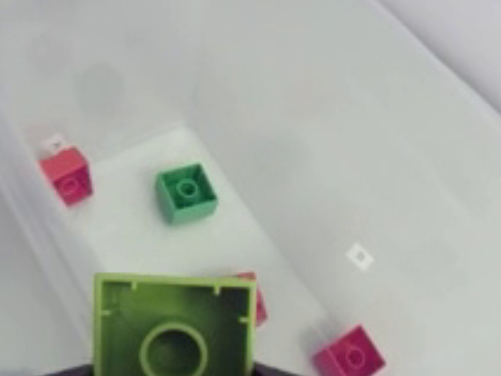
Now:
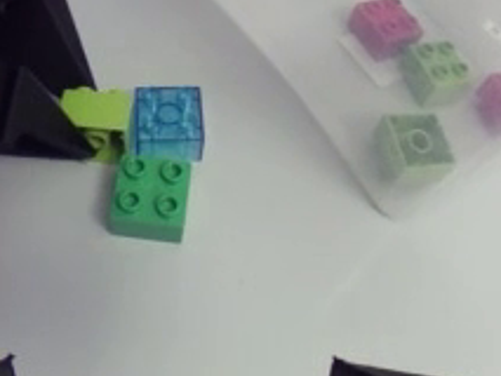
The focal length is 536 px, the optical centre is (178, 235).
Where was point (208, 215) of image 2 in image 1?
out of view
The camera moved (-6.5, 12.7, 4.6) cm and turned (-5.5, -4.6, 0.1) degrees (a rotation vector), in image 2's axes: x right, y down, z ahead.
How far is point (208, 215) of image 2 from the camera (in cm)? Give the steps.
In image 1: out of view, so can't triangulate
Depth ~ 24.6 cm
